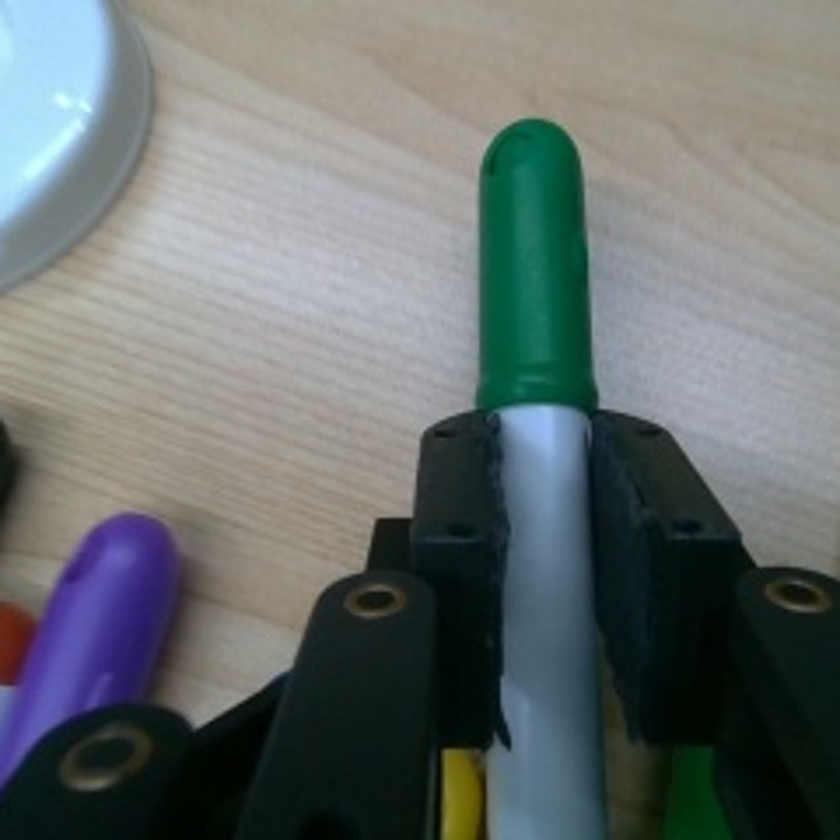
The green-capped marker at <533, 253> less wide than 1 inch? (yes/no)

Yes.

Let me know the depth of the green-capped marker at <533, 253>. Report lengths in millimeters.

98 millimeters.

